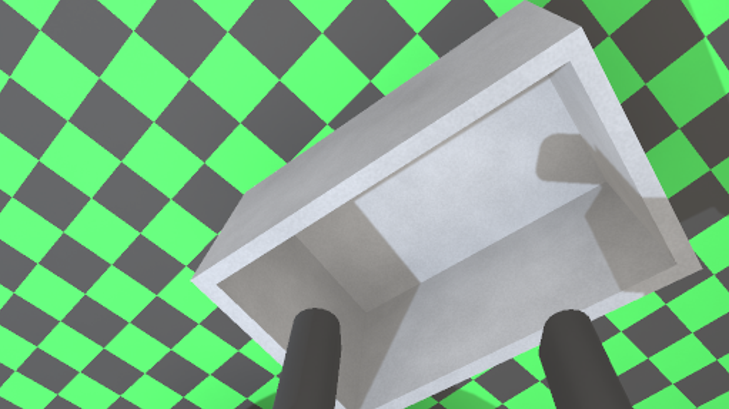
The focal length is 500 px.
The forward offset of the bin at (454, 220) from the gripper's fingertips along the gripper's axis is 3 inches.
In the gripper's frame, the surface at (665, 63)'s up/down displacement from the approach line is 1 inch up.
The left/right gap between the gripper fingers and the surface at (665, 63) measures 3 inches right.
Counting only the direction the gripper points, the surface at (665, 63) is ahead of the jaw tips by 4 inches.
